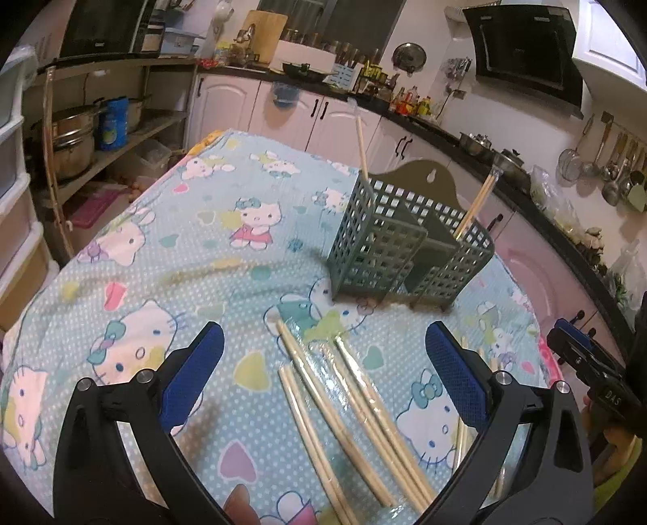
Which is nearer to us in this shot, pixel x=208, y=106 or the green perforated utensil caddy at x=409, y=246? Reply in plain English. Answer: The green perforated utensil caddy at x=409, y=246 is nearer the lens.
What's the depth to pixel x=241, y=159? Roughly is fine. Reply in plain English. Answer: The camera is 46 centimeters from pixel x=241, y=159.
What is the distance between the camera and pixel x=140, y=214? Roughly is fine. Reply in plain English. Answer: That's 26 centimeters.
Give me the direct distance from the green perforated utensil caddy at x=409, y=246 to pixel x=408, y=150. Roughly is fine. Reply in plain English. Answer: About 114 centimeters apart.
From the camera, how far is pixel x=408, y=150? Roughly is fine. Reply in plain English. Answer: I'd say 116 centimeters.
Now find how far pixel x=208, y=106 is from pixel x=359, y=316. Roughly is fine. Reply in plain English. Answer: ~161 centimeters
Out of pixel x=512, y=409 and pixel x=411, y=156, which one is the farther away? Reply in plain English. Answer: Pixel x=411, y=156.
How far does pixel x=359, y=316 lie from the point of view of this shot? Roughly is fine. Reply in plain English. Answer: It's roughly 26 centimeters from the lens.
